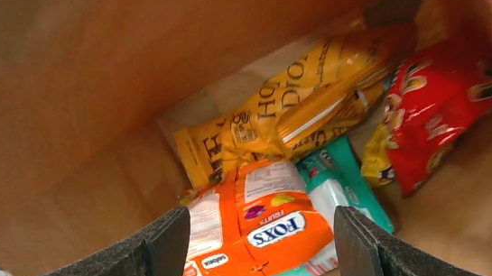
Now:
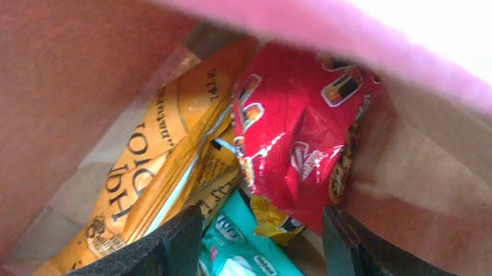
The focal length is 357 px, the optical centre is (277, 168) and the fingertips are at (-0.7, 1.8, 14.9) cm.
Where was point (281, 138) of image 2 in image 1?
[430, 107]
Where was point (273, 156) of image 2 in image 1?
[418, 116]
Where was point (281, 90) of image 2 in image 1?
[444, 75]
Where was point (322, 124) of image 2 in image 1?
[460, 109]
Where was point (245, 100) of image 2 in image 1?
[414, 72]
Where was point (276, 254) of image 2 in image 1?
[363, 191]
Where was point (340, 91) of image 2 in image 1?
[482, 92]
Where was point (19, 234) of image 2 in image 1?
[176, 100]
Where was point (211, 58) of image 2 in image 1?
[378, 29]
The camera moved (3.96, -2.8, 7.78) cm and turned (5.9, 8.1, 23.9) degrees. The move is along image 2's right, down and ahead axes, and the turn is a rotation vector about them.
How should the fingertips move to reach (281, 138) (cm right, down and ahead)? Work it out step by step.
In image 1: (430, 107)
Lens distortion: small
Corrected for the turn = (430, 107) rotated by (-5.9, -8.1, -23.9) degrees = (345, 102)
Parallax in x = 345 - 281 = 64 px
Pixels from centre = 345 - 277 = 68 px
Depth = (focal length * move right - pixels from centre * move ahead) / parallax = (357 * 3.96 - 68 * 7.78) / 64 = (1413.72 - 529.04) / 64 = 884.68 / 64 = 13.8 cm
Right of the camera = (x - centre x) * depth / focal length = (281 - 277) * 13.8 / 357 = 0.2 cm
Down from the camera = (y - centre y) * depth / focal length = (138 - 168) * 13.8 / 357 = -1.2 cm
Offset = (right, down, depth) - fingertips = (0.2, -1.2, 13.8) - (-0.7, 1.8, 14.9) = (0.9, -3.0, -1.1) cm
If I closed now, would that point be between the fingertips? no
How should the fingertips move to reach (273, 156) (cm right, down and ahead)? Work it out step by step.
In image 1: (418, 116)
Lens distortion: small
Corrected for the turn = (418, 116) rotated by (-5.9, -8.1, -23.9) degrees = (338, 114)
Parallax in x = 338 - 273 = 65 px
Pixels from centre = 338 - 277 = 61 px
Depth = (focal length * move right - pixels from centre * move ahead) / parallax = (357 * 3.96 - 61 * 7.78) / 65 = (1413.72 - 474.58) / 65 = 939.14 / 65 = 14.4 cm
Right of the camera = (x - centre x) * depth / focal length = (273 - 277) * 14.4 / 357 = -0.2 cm
Down from the camera = (y - centre y) * depth / focal length = (156 - 168) * 14.4 / 357 = -0.5 cm
Offset = (right, down, depth) - fingertips = (-0.2, -0.5, 14.4) - (-0.7, 1.8, 14.9) = (0.5, -2.3, -0.5) cm
If I closed now, would that point be between the fingertips? no
